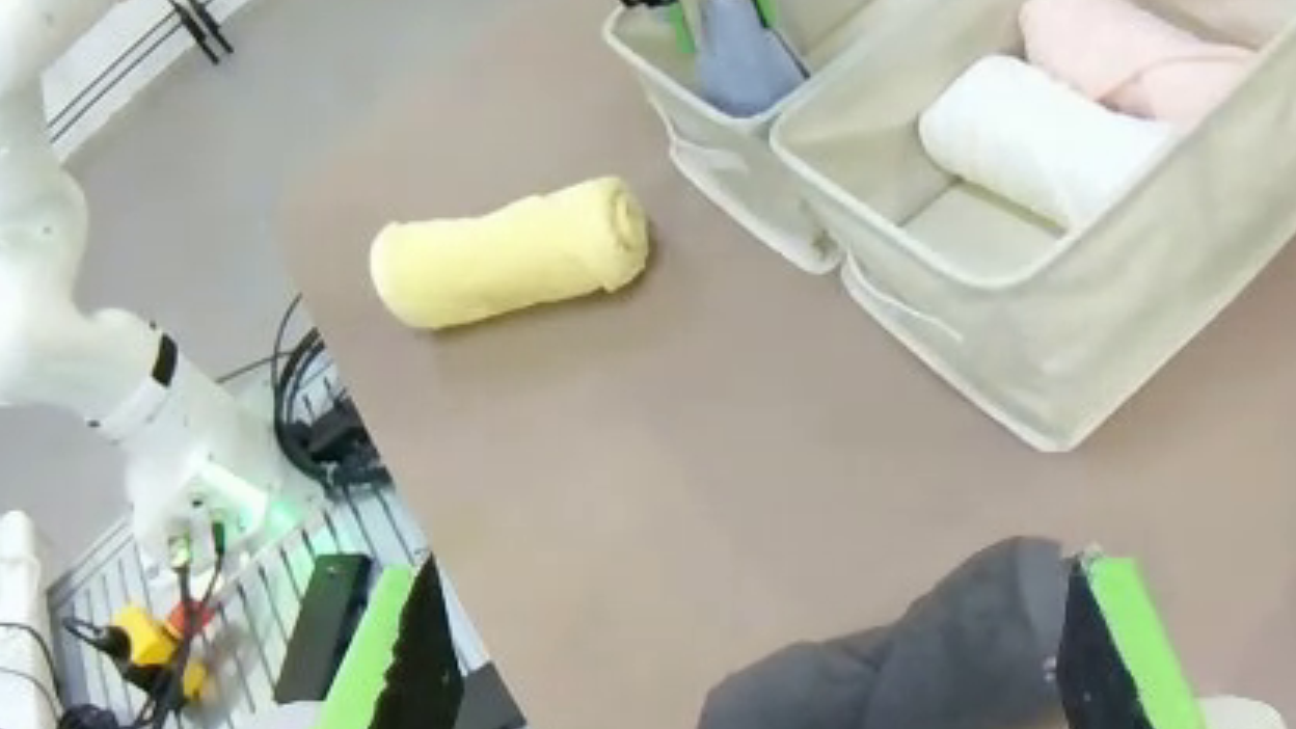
Vertically in the image, from the dark grey roll at (839,718) to the yellow roll at (562,244): up or down?
up

Versus the yellow roll at (562,244), is the dark grey roll at (839,718) further right or further left in the image?
right

Suppose the yellow roll at (562,244) doesn't move. Would the dark grey roll at (839,718) have to travel farther from the camera or closer to the camera to reach it?
farther

Is the yellow roll at (562,244) wider than 3cm across? Yes or no?
yes

